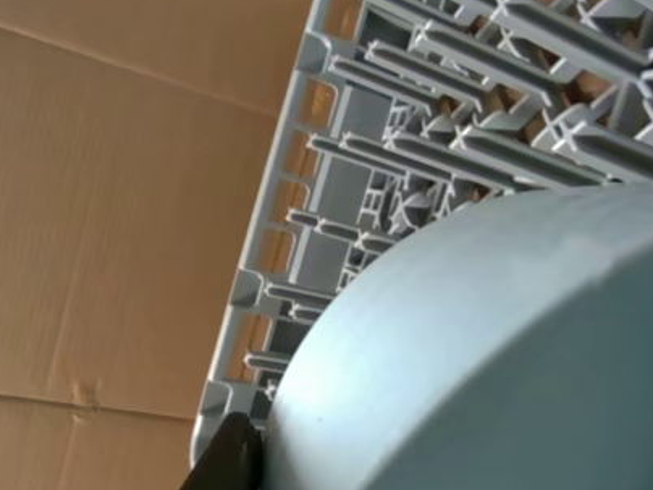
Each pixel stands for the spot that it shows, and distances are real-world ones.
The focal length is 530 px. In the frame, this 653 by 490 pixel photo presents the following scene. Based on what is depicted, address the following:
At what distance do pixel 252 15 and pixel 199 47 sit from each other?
0.229 ft

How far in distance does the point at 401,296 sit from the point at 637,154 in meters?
0.134

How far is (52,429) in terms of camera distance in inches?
22.36

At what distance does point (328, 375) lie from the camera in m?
0.080

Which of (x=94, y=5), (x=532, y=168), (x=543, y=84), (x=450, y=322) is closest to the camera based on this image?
(x=450, y=322)

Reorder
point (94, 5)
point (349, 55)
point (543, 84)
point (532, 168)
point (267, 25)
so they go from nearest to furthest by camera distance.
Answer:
1. point (532, 168)
2. point (543, 84)
3. point (349, 55)
4. point (94, 5)
5. point (267, 25)

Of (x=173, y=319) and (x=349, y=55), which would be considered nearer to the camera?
(x=349, y=55)

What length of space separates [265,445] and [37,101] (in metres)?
0.536

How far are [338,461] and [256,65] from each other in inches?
22.62

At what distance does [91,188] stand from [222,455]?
0.533m

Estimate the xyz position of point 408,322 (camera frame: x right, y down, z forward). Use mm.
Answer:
(11, 11, 74)

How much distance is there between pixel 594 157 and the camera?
170 millimetres

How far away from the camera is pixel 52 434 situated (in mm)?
569

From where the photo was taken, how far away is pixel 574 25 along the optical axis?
223mm

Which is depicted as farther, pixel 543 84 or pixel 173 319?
pixel 173 319

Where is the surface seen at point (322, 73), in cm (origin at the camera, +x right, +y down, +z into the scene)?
(-0.4, -13.2, 40.9)

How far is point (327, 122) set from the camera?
41.7 cm

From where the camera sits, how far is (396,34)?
42.7cm

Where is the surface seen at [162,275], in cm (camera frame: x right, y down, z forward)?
(-19.0, 3.5, 58.8)

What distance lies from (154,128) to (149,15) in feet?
0.379

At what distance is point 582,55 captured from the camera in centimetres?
23.0

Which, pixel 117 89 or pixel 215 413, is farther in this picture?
pixel 117 89

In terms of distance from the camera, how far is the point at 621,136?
0.565 feet
